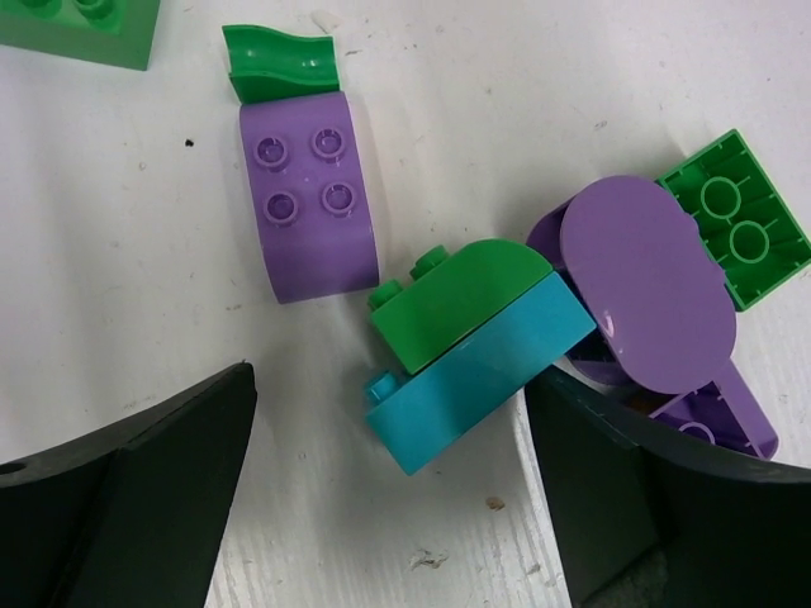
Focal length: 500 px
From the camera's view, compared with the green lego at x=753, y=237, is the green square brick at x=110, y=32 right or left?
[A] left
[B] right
A
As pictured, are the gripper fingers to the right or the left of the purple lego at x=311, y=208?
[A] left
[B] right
B
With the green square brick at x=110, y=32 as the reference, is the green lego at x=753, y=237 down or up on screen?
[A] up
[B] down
B
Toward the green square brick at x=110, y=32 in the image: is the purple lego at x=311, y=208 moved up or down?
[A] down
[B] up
B
